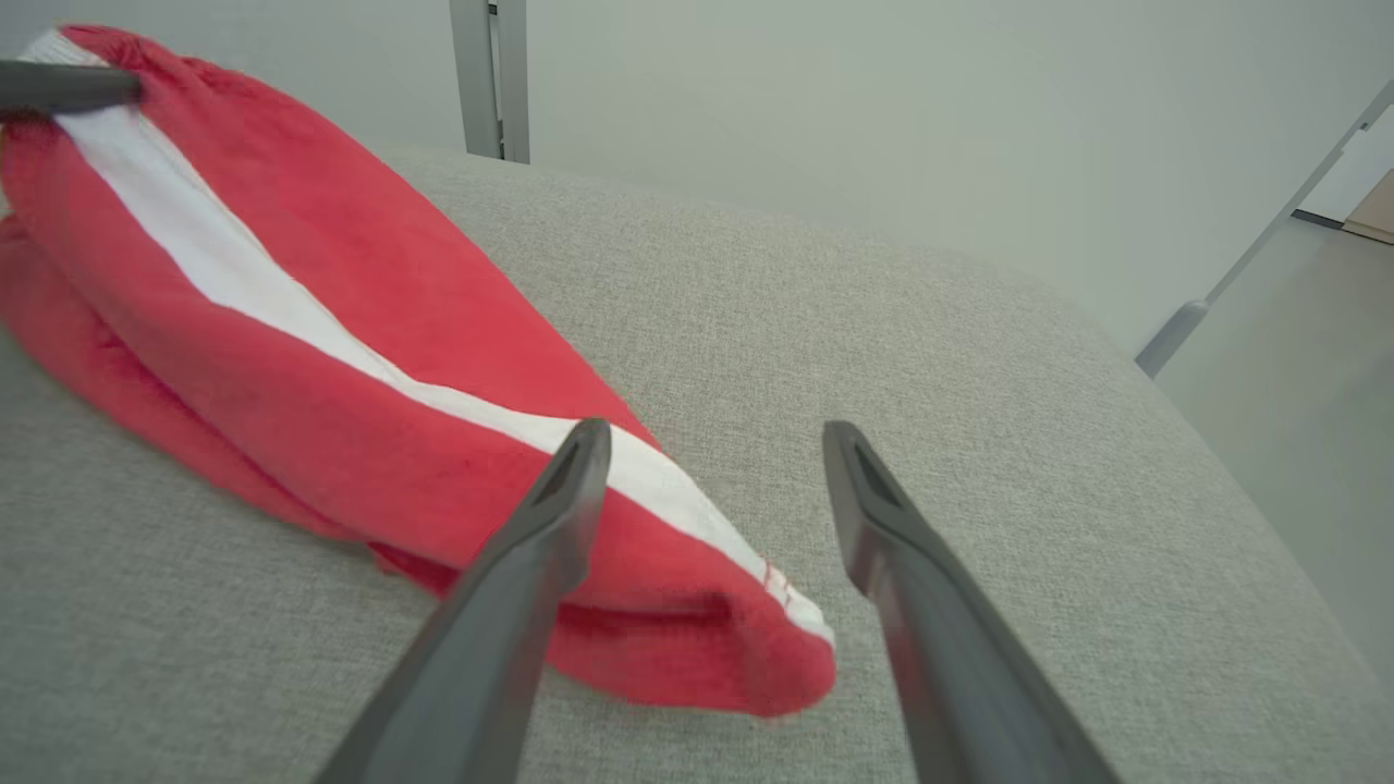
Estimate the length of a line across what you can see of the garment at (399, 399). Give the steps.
True span ~ 11.4 cm
Edge pixels: (315, 532), (489, 260)
Span in pixels = sqrt((489 - 315)**2 + (532 - 260)**2) = 323 px
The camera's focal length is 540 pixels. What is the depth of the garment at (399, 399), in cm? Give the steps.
Depth = focal length * true span / span in pixels = 540 * 11.4 / 323 = 19.1 cm
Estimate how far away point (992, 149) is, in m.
0.625
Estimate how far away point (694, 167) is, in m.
0.652
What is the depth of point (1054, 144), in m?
0.618
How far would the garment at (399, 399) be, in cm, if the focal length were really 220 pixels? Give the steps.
Depth = focal length * true span / span in pixels = 220 * 11.4 / 323 = 7.8 cm
